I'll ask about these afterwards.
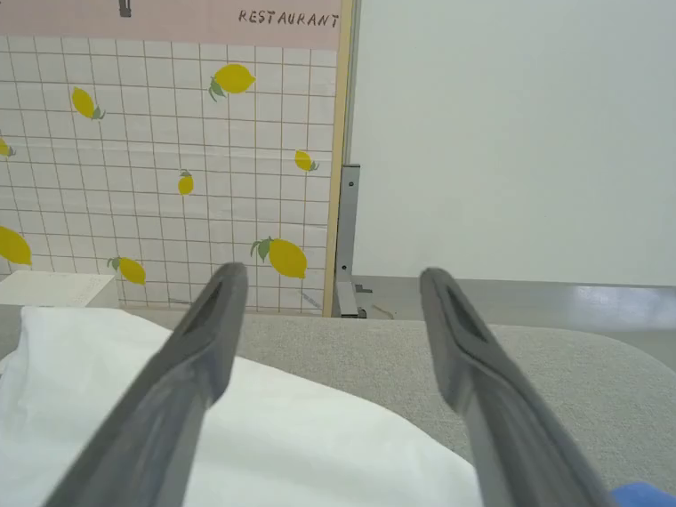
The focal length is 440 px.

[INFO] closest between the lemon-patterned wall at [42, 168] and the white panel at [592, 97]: lemon-patterned wall
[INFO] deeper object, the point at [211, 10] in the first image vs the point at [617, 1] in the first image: point at [617, 1] in the first image
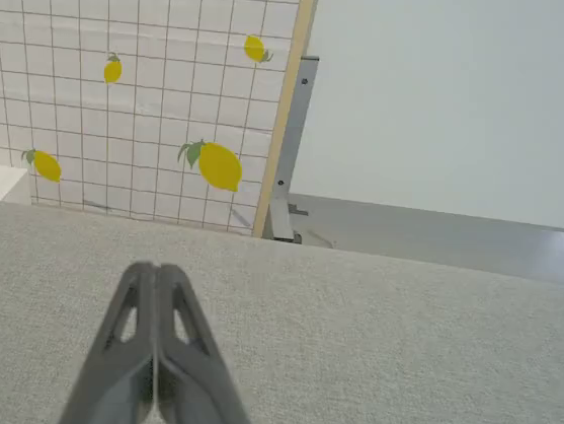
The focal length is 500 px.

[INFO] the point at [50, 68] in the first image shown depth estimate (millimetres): 749
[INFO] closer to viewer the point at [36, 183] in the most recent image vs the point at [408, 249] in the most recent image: point at [36, 183] in the most recent image
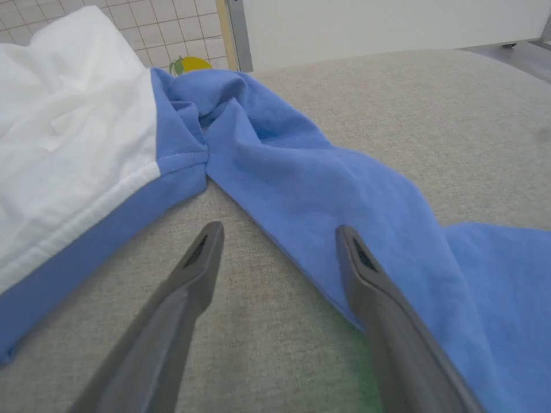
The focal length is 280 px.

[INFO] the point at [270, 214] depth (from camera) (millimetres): 149
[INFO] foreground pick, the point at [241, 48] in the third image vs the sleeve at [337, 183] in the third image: sleeve at [337, 183] in the third image
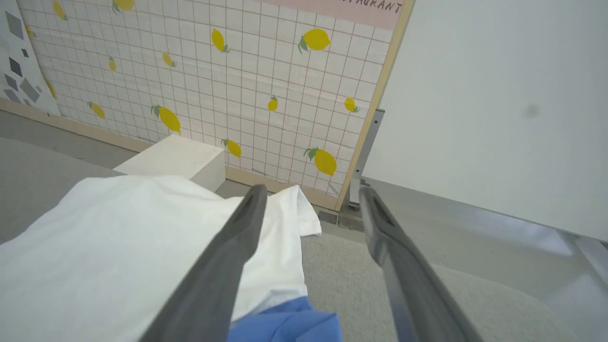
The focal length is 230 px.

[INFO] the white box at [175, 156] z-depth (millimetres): 779
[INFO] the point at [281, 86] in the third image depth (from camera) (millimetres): 279
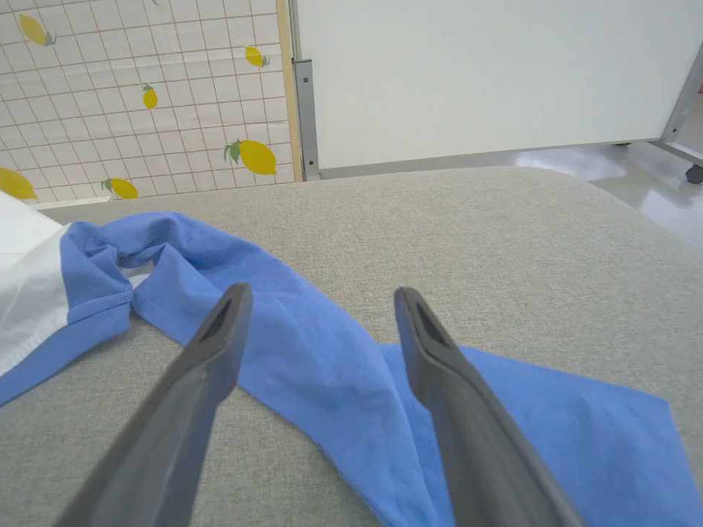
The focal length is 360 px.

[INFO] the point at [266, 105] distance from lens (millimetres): 764
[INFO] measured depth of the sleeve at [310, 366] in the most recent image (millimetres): 178
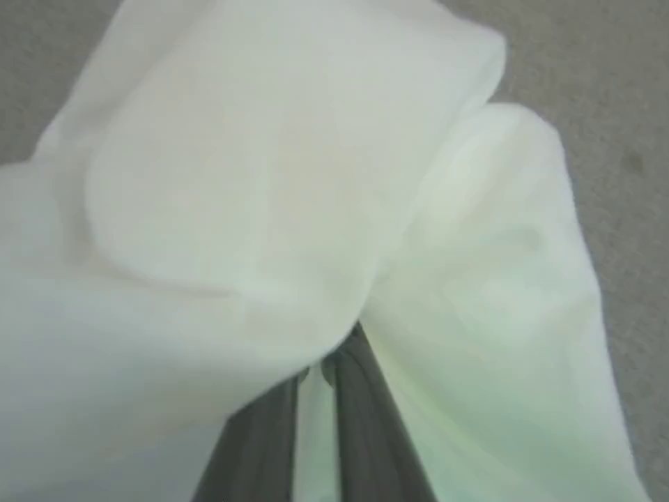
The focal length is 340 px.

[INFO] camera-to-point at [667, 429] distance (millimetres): 113
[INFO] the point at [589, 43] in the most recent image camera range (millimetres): 123
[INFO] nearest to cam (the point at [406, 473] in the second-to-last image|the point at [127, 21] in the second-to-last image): point at [406, 473] in the second-to-last image
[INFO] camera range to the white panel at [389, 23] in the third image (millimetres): 904
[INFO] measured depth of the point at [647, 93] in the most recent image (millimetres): 124
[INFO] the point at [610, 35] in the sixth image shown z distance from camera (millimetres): 125
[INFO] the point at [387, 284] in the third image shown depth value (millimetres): 80
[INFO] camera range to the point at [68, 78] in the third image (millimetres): 206
